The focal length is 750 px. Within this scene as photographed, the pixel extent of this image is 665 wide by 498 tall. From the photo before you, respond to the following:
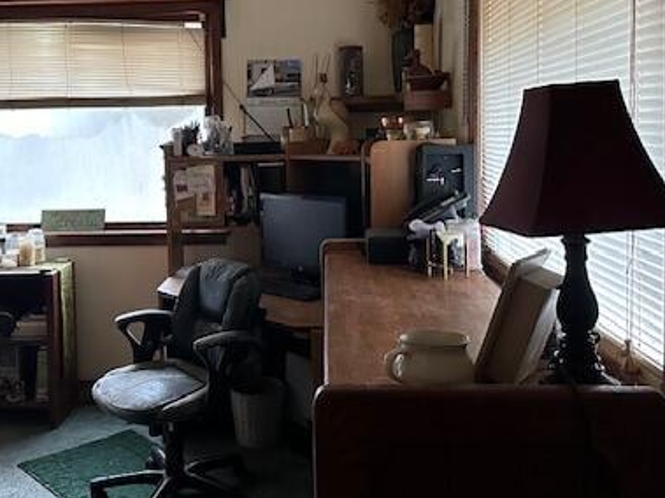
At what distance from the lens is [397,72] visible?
12.2 feet

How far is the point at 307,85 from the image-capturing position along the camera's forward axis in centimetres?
379

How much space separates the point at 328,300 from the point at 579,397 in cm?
109

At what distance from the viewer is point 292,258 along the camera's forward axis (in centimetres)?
342

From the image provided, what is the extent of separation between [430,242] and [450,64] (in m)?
0.99

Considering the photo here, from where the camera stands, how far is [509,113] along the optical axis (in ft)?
8.31

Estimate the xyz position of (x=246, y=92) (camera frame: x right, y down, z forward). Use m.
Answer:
(-0.44, -0.80, 3.79)

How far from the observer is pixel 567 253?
132 centimetres

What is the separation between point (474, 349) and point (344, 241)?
135 centimetres

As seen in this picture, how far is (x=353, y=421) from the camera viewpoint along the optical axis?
1.26 m

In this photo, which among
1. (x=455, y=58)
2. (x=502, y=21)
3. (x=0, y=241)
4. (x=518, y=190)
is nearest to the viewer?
(x=518, y=190)

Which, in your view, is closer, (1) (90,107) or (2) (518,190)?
(2) (518,190)

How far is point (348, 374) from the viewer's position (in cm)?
160

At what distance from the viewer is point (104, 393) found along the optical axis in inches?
107

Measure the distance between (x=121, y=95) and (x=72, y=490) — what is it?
1948 millimetres

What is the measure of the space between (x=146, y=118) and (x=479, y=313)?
7.76 ft

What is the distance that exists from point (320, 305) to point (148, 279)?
127cm

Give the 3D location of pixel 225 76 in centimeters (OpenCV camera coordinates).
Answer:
(-55, -88, 377)

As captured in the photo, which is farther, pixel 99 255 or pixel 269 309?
pixel 99 255

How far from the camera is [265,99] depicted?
3.78m

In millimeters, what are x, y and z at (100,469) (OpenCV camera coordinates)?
(-966, 915, 3139)

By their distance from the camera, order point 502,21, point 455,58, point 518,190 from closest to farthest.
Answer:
point 518,190 → point 502,21 → point 455,58

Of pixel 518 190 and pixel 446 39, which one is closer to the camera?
pixel 518 190
